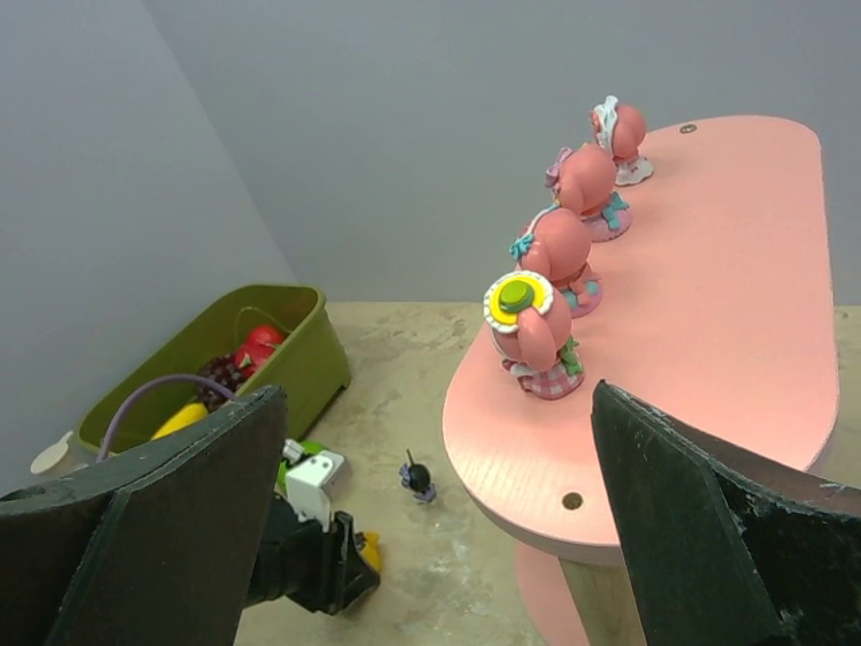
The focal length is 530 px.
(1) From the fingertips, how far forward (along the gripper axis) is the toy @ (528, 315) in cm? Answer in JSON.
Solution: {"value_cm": 7.0}
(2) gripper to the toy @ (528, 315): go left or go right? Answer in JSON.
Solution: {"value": "right"}
